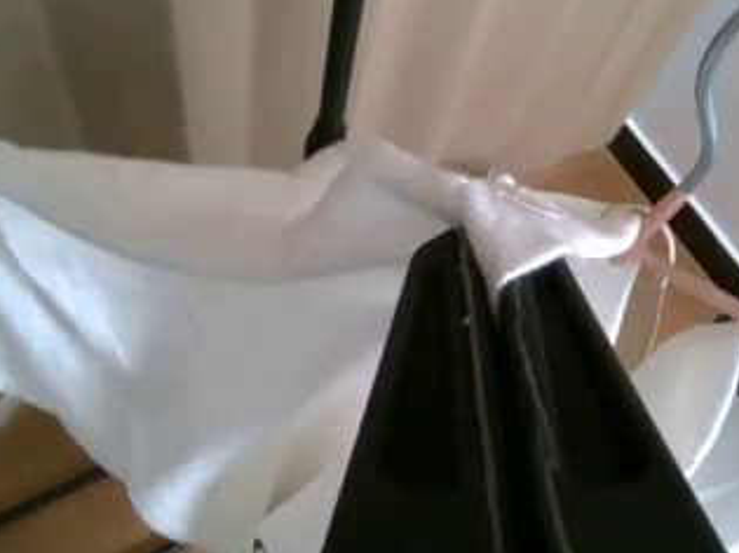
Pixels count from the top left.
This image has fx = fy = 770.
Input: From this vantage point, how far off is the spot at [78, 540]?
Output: Approx. 118.6 cm
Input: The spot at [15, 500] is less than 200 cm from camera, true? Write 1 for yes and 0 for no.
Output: 1
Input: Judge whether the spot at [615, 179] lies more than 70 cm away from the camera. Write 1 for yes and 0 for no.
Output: 1
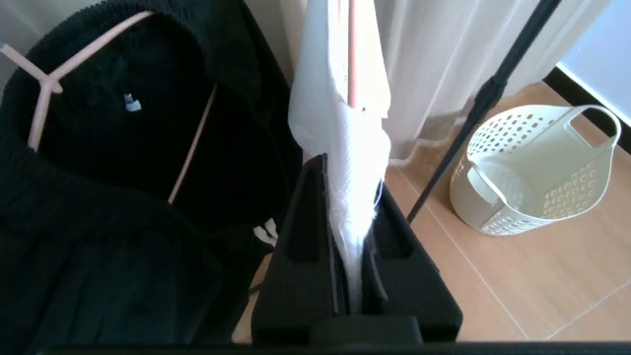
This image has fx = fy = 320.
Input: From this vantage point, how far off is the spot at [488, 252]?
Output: Approx. 114.8 cm
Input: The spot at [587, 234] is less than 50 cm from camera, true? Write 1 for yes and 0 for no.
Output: 0
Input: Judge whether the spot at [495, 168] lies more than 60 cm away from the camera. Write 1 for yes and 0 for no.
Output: 1
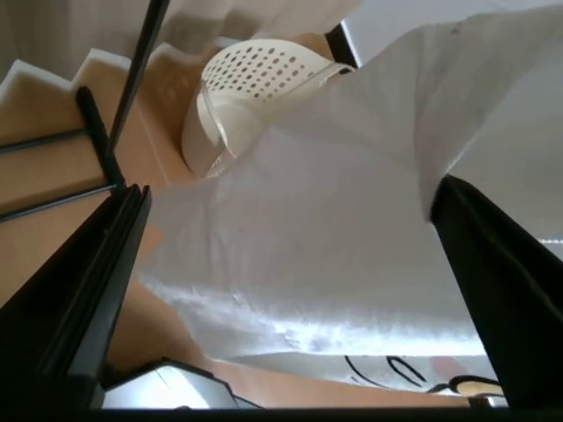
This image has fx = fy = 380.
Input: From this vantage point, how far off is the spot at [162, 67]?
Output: Approx. 117.8 cm
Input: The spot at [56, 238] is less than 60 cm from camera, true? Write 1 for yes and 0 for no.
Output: 0
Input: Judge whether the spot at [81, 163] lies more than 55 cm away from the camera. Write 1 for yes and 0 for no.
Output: 1
